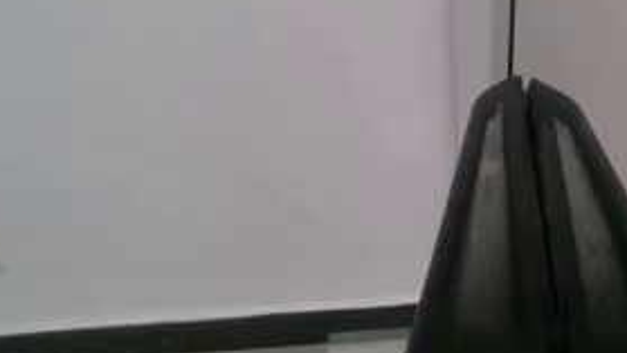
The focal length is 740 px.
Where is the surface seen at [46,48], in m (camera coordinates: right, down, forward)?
(-0.253, -0.126, 0.765)

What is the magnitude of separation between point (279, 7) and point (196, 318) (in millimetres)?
511

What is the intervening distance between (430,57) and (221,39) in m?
0.21

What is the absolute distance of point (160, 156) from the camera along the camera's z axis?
856 millimetres

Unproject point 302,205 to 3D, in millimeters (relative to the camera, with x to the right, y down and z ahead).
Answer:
(-10, 34, 902)

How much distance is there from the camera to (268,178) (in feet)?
2.86

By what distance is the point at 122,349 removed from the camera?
1096 millimetres

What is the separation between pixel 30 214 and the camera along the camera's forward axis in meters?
0.93

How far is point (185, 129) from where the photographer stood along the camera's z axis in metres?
0.83

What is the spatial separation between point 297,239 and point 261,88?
0.24m

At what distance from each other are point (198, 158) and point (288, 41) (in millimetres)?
191

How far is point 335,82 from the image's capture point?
0.77m

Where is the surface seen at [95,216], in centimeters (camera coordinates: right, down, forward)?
(-24.8, 4.5, 92.8)

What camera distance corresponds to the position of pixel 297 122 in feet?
2.66

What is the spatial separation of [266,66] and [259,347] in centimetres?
48.2

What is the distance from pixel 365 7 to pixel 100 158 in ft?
1.15

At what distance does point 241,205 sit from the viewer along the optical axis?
90.6cm

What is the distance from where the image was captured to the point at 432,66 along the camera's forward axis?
0.74m
